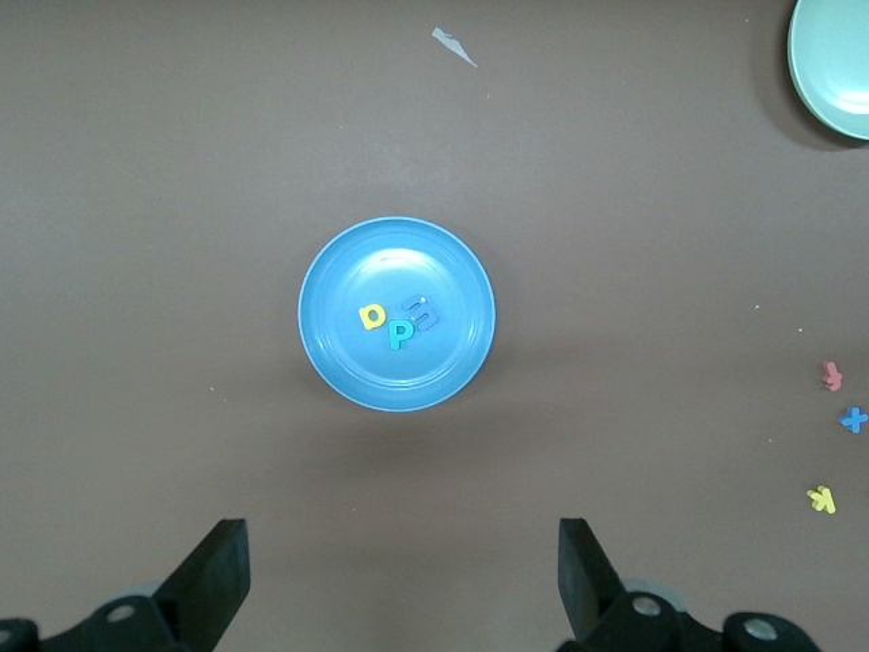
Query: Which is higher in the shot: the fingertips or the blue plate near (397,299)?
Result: the blue plate near (397,299)
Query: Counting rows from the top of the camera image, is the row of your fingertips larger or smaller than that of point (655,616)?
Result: smaller
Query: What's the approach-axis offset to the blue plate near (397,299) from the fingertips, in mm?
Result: 388
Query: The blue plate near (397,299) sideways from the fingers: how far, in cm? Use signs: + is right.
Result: -3.3
